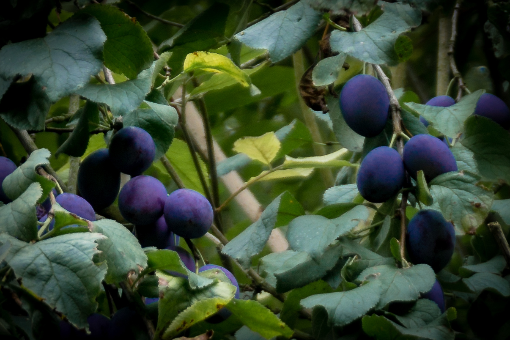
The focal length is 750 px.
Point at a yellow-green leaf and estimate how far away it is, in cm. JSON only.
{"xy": [319, 160], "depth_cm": 53.6}
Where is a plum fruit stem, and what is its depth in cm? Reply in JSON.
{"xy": [398, 141], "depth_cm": 47.6}
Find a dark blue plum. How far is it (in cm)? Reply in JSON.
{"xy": [430, 239], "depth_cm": 43.9}
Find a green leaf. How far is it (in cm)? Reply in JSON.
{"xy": [346, 302], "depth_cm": 41.0}
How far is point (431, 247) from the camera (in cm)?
44.0
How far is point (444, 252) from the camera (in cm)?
44.3
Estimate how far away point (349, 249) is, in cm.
45.1
